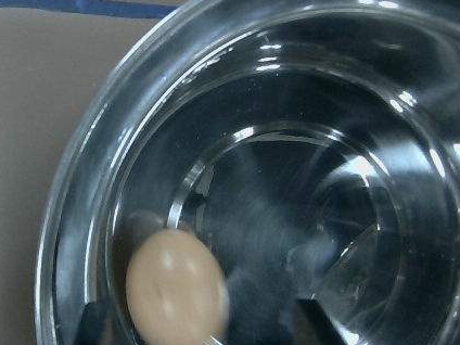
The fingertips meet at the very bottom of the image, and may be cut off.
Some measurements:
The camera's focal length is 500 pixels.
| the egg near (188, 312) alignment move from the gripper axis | right: 1 mm, down: 31 mm |
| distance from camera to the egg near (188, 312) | 246 mm |
